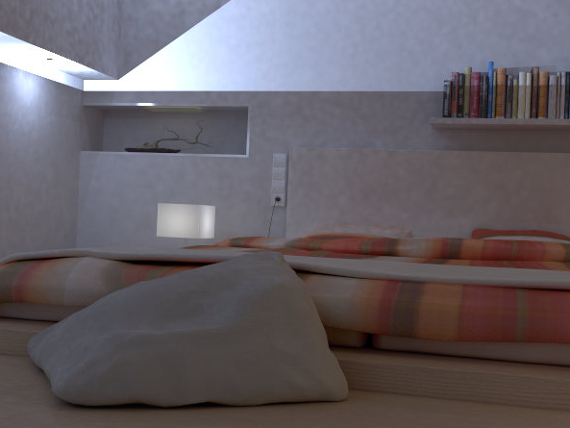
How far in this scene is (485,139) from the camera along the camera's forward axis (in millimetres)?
4449

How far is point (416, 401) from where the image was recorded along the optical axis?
4.81ft

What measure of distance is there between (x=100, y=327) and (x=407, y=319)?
1.85ft

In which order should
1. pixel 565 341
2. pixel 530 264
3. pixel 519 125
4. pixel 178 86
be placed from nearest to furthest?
pixel 565 341, pixel 530 264, pixel 519 125, pixel 178 86

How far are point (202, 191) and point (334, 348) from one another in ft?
10.5

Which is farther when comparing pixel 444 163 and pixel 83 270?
pixel 444 163

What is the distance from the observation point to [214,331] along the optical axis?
4.52 feet

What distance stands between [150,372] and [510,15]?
143 inches

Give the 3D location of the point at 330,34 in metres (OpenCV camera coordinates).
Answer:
(0.24, -0.97, 4.64)

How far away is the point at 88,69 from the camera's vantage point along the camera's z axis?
15.1 ft

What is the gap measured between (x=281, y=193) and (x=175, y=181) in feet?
2.05

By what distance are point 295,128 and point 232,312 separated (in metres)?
3.31

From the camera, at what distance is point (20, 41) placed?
389 cm

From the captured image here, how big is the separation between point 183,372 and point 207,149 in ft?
12.6

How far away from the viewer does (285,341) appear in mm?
1415

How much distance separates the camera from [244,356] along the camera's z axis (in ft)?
4.47

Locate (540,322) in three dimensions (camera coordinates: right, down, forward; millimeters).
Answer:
(454, 193, 1548)

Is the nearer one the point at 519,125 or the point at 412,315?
the point at 412,315

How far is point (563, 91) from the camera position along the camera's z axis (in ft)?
13.7

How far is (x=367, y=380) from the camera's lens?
1.53 m

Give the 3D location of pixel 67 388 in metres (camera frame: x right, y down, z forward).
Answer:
(-0.32, 0.26, 1.26)

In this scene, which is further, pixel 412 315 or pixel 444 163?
pixel 444 163

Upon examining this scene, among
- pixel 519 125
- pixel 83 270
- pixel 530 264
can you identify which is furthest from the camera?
pixel 519 125
